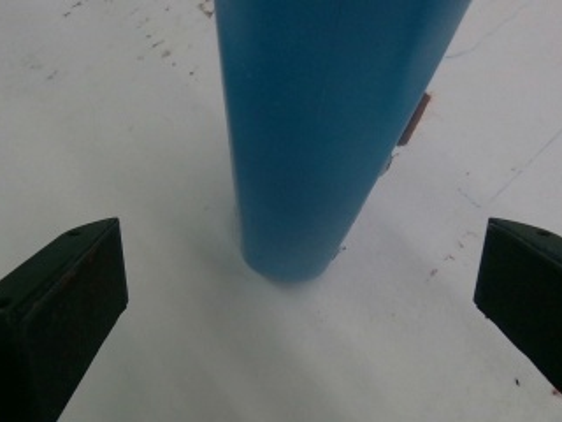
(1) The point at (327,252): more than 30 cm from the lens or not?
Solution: no
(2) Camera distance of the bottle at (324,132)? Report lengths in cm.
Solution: approx. 9.0 cm
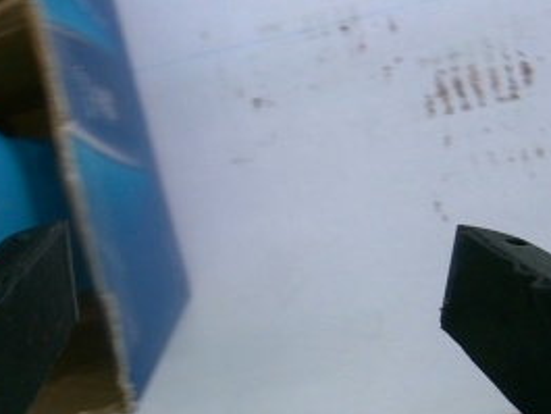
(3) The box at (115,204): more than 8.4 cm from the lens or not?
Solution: yes
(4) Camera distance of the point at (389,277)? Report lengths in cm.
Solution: approx. 33.3 cm
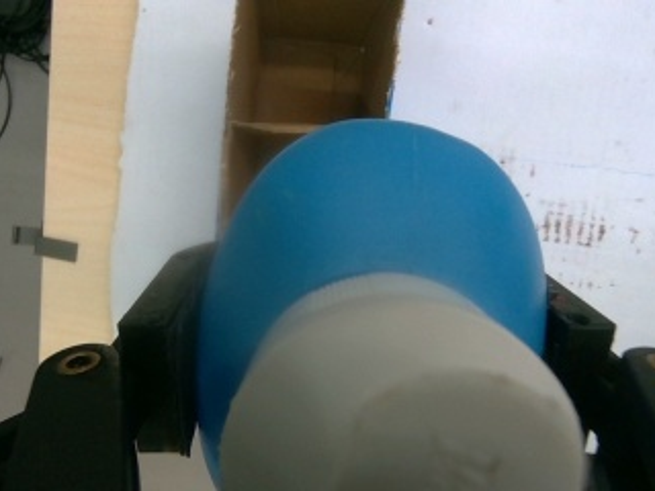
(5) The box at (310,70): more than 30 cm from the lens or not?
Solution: yes
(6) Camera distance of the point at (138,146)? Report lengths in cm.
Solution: approx. 43.4 cm
